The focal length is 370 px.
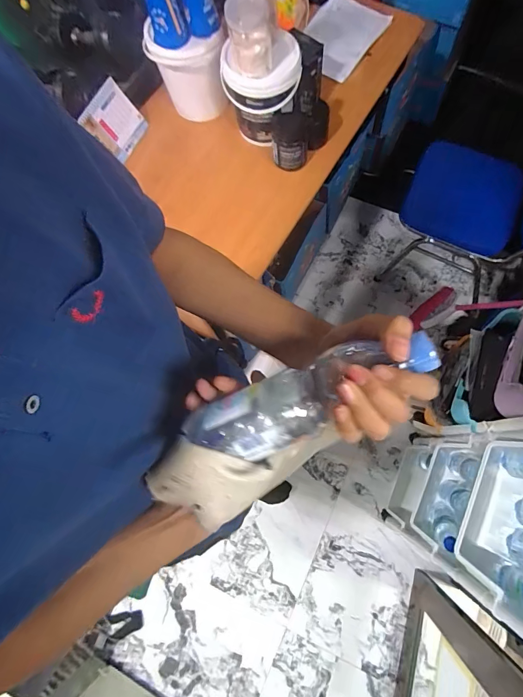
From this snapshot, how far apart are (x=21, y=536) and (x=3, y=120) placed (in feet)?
0.86

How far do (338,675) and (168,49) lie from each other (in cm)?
216.9

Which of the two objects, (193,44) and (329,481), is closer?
(193,44)

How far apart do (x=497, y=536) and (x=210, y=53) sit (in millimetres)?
1360

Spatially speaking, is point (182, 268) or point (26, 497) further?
point (182, 268)

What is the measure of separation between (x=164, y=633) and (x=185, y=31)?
6.756ft

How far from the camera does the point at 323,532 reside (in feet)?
5.07

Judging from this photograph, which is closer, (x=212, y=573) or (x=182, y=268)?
(x=182, y=268)

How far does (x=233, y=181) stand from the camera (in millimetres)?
1127

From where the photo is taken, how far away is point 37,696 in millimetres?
1533

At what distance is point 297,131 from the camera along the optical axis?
1.01m

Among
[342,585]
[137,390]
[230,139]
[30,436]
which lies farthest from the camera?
[342,585]

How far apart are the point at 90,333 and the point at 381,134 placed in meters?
2.02

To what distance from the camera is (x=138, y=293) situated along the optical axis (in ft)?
1.14

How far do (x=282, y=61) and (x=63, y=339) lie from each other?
39.32 inches

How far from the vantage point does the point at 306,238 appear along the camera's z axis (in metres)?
1.73

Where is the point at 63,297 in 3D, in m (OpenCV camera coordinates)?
(-0.135, -0.036, 0.267)

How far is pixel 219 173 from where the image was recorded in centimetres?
113.9

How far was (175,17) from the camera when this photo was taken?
91.7cm

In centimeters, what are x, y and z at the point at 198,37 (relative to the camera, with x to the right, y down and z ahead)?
(-15.5, -79.3, 93.7)

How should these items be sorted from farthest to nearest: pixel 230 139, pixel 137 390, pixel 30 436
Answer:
pixel 230 139, pixel 137 390, pixel 30 436

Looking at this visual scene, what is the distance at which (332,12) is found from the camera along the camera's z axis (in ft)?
4.00

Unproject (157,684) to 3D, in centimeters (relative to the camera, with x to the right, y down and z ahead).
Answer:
(-39.4, 130.0, 152.4)
